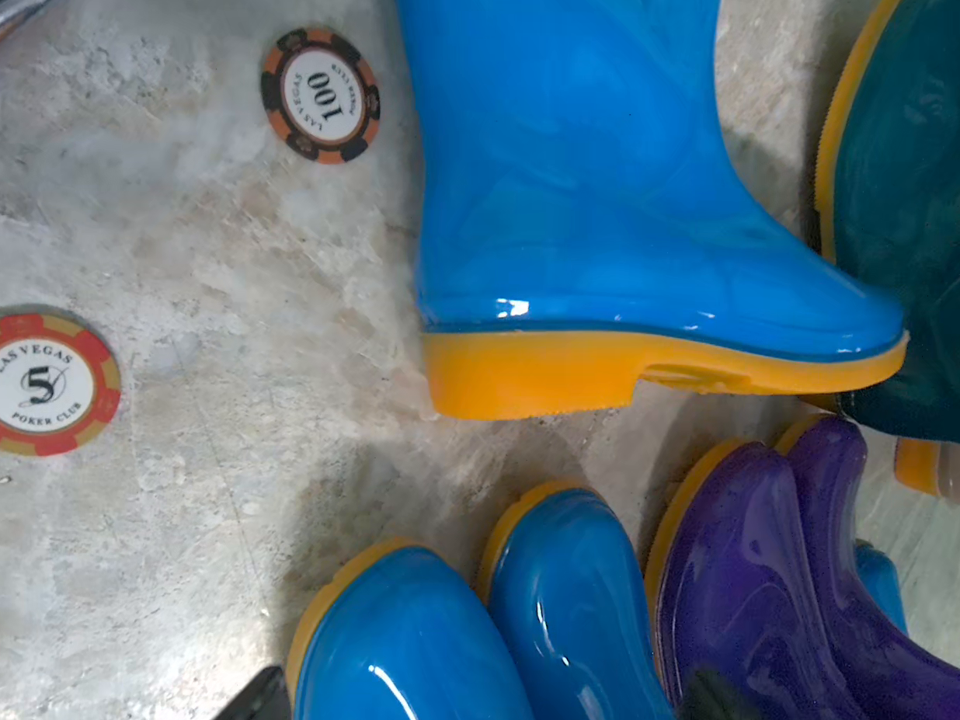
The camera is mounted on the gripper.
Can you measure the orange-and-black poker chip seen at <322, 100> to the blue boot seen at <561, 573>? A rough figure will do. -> Around 19 cm, point to point.
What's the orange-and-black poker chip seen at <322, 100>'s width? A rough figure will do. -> Something like 4 cm.
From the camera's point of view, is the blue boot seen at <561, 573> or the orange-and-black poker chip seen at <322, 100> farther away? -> The blue boot.
